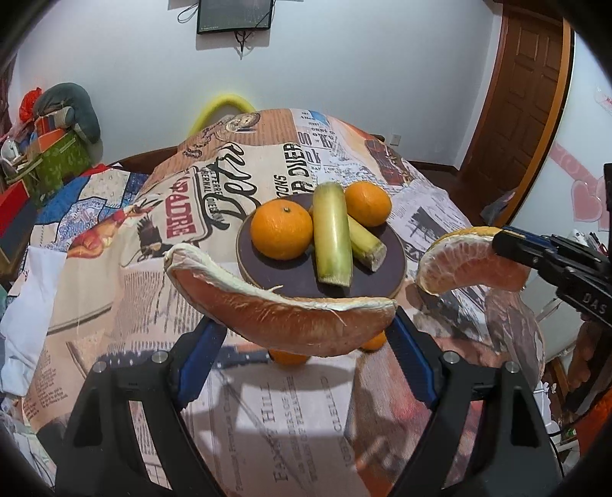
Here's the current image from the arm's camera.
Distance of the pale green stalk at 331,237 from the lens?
23.2 cm
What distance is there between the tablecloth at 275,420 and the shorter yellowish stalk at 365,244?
19.2 cm
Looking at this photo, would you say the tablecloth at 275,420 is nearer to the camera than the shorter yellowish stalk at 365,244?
yes
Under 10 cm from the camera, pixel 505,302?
no
